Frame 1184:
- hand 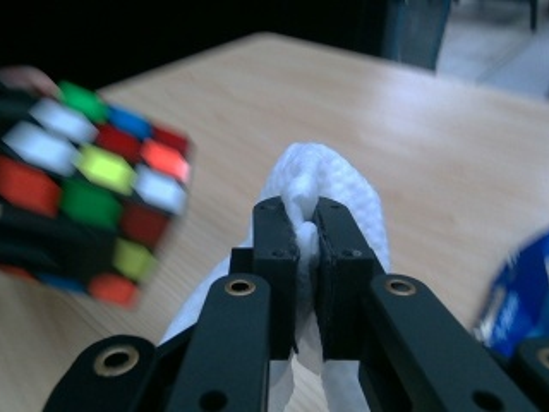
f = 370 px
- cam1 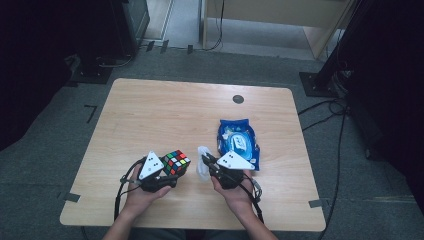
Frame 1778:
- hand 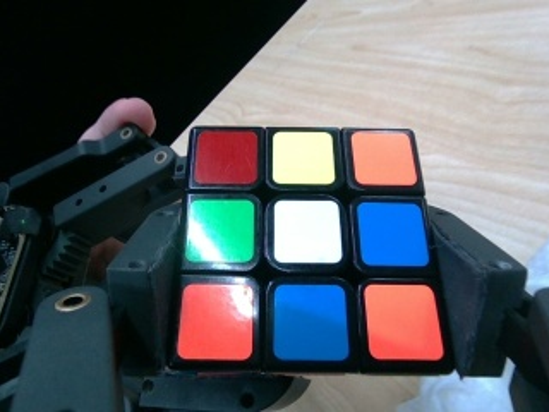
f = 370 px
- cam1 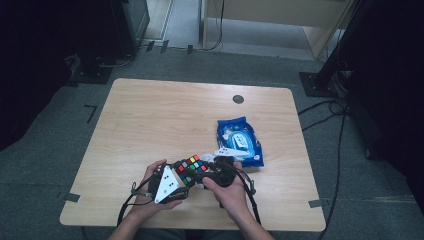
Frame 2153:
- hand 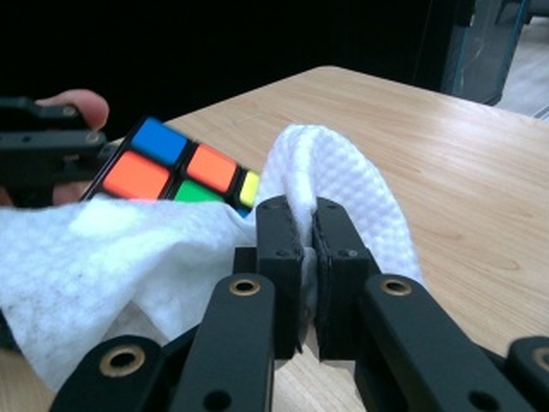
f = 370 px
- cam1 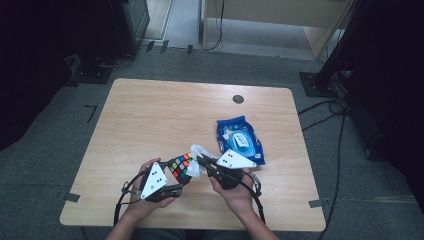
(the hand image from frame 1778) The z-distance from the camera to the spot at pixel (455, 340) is eight centimetres.
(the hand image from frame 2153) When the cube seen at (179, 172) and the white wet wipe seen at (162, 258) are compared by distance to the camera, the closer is the white wet wipe.
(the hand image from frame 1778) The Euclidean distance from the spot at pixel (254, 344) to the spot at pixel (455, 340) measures four centimetres.
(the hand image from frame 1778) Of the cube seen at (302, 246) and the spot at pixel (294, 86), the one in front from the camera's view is the cube seen at (302, 246).
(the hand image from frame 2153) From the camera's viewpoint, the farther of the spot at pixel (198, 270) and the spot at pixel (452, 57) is the spot at pixel (452, 57).
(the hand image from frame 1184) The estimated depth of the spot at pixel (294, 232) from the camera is nine centimetres.
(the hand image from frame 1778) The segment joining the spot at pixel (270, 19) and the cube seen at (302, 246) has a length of one hundred thirteen centimetres.
